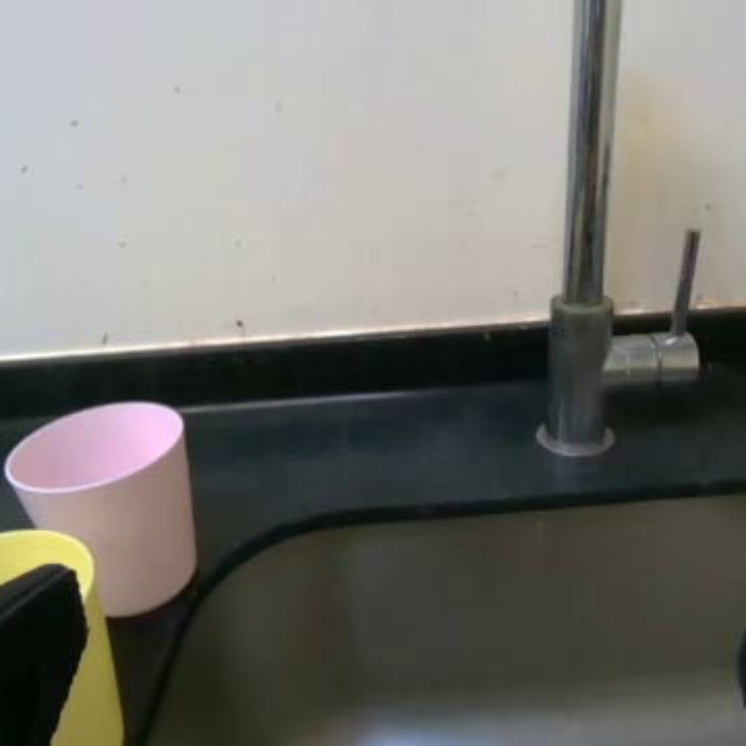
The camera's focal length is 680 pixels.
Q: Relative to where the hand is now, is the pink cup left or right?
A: left
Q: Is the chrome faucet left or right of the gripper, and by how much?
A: right by 4.2 in
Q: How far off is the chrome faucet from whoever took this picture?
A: 16.3 in
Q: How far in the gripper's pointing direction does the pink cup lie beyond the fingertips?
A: 7.9 in
